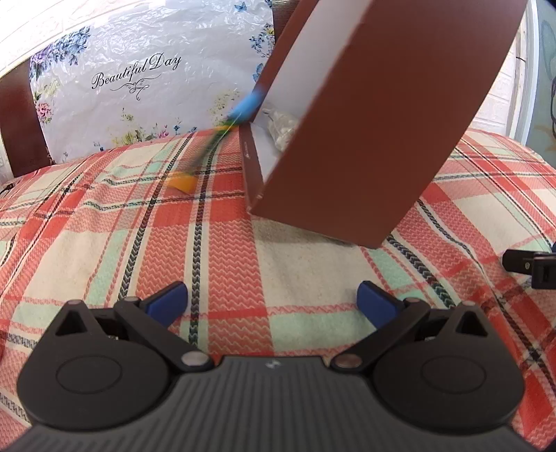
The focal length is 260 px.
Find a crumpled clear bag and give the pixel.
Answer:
(283, 127)

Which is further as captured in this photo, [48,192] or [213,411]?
[48,192]

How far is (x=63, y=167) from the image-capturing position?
0.328 metres

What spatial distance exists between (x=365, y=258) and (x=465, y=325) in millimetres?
86

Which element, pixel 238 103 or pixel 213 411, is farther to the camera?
pixel 238 103

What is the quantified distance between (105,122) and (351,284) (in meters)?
0.441

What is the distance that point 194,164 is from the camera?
0.878 ft

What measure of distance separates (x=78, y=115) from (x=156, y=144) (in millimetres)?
188

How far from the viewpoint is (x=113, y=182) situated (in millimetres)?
250

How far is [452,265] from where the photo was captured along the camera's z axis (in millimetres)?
140

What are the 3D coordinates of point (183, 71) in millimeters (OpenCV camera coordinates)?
(-133, -231, 329)

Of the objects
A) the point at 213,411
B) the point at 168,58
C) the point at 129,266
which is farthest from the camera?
the point at 168,58

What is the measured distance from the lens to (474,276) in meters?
0.128

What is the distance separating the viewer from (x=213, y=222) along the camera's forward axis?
18.8cm

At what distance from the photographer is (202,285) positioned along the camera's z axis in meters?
0.143

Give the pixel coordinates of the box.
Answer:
(365,115)

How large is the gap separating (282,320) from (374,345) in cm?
6.5

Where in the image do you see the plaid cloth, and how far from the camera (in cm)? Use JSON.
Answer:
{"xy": [243, 250], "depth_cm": 16.4}

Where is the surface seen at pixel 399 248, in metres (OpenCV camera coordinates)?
(0.086, 0.016, 0.158)

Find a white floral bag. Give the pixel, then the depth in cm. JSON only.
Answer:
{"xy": [139, 80], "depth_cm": 32.2}

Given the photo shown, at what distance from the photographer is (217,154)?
28.4 cm
